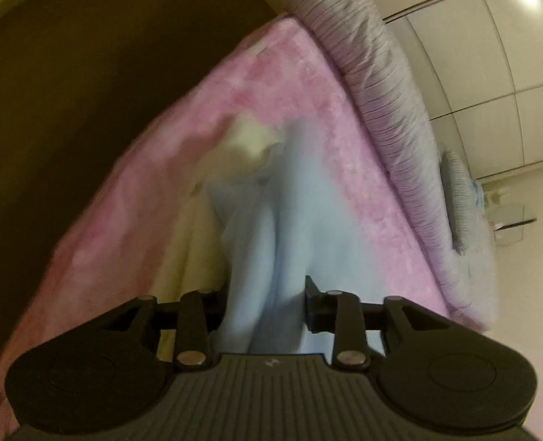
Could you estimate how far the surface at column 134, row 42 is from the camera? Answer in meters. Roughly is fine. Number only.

0.72

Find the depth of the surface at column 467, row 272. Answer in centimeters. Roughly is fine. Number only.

111

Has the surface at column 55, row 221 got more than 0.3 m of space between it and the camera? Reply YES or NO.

YES.

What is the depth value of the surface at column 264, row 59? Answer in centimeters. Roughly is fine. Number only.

34

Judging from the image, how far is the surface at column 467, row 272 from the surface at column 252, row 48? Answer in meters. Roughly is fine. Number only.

1.38

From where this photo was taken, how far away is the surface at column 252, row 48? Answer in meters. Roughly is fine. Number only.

0.34

